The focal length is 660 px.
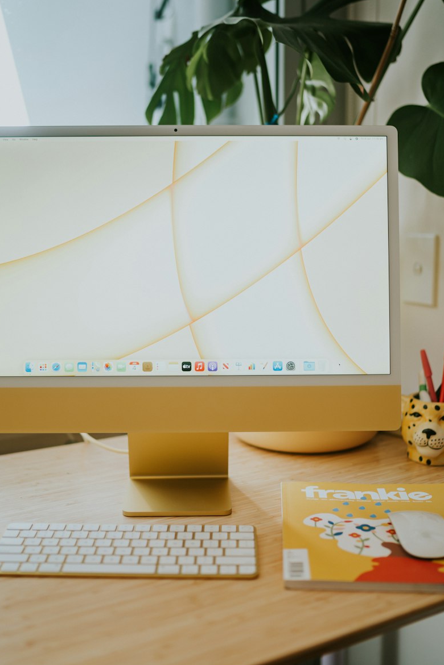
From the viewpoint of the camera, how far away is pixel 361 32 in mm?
1094

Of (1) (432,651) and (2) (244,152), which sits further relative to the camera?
(1) (432,651)

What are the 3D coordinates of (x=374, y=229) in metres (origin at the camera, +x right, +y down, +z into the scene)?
(0.19, -0.13, 0.83)

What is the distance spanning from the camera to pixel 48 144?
2.64 ft

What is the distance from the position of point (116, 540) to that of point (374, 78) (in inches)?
34.8

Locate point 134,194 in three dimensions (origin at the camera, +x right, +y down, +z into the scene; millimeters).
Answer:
(-110, -173, 811)

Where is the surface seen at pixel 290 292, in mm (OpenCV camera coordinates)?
(86, -51, 824)

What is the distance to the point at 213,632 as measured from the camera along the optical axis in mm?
610

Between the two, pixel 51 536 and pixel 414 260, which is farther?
pixel 414 260

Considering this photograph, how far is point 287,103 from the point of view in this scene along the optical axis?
126 centimetres

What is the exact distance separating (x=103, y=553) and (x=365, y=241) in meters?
0.48

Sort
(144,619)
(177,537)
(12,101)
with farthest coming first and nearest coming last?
1. (12,101)
2. (177,537)
3. (144,619)

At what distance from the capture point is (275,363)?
827mm

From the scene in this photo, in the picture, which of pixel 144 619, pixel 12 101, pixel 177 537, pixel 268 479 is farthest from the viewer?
pixel 12 101

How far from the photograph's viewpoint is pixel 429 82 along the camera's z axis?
1.01 m

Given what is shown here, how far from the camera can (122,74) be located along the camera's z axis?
1317mm

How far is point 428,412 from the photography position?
3.23 ft

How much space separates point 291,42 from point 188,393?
56 cm

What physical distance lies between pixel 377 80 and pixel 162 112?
431mm

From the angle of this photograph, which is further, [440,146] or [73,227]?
[440,146]

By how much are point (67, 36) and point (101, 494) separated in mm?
879

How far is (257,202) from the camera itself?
819 mm

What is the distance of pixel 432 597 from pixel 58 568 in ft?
1.25
